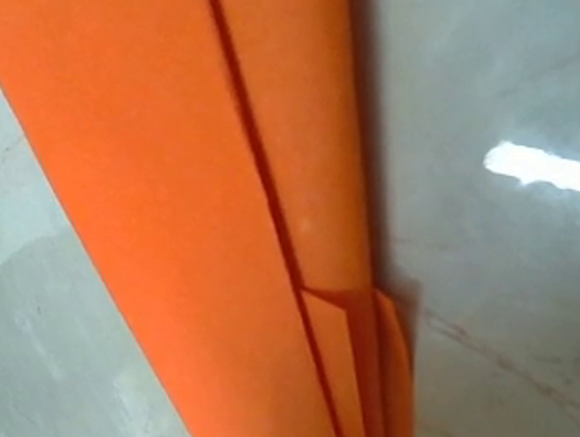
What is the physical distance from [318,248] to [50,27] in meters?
0.035

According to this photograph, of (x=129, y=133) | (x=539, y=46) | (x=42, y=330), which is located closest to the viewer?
(x=539, y=46)

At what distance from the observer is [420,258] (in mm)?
53

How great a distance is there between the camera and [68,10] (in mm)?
68

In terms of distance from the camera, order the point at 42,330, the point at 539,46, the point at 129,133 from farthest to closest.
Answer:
the point at 42,330
the point at 129,133
the point at 539,46

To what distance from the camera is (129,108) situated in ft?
0.222

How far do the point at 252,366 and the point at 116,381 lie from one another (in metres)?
0.045

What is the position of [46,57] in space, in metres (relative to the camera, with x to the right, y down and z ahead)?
(-0.024, -0.016, 0.075)

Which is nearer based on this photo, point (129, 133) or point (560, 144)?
point (560, 144)

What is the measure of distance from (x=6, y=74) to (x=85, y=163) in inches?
0.57

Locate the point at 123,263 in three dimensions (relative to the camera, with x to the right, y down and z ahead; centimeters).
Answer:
(-1.9, 0.5, 8.2)

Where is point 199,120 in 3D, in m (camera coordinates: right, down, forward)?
(-0.007, -0.008, 0.061)

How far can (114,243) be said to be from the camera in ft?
0.268

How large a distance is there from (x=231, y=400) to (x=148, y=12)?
4.0 cm

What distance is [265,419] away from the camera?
74 millimetres

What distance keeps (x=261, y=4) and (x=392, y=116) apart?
0.011 meters

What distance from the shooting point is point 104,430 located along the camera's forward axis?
0.406 feet

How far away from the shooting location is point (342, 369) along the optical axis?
62 millimetres

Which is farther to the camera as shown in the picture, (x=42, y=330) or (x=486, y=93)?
(x=42, y=330)

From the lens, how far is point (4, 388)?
16.5cm

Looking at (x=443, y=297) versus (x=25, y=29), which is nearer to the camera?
(x=443, y=297)

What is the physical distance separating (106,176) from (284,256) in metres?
0.025

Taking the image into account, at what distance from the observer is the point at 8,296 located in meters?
0.131
